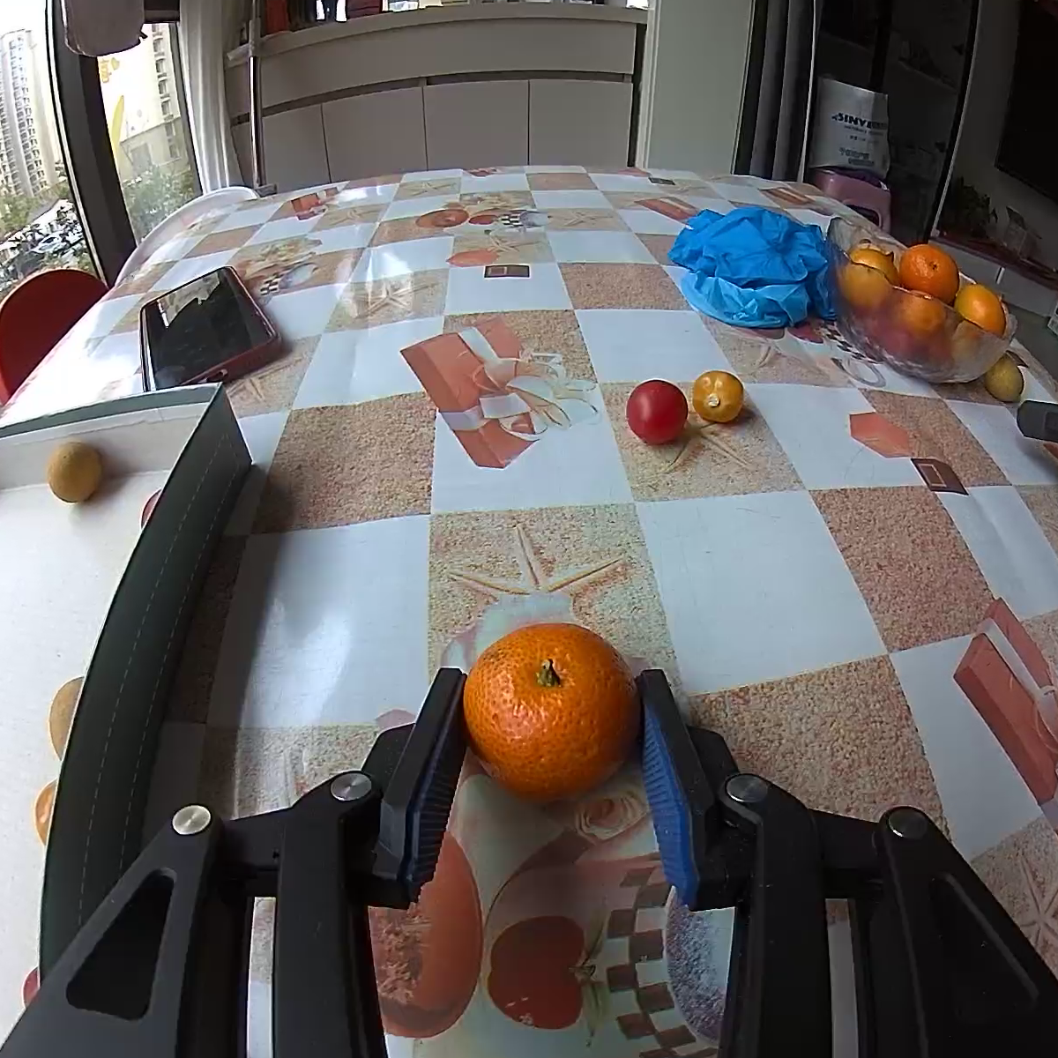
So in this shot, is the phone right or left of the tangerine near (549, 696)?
left
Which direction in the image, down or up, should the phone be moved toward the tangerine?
down
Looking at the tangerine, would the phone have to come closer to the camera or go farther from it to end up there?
closer
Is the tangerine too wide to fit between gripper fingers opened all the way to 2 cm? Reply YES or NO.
YES
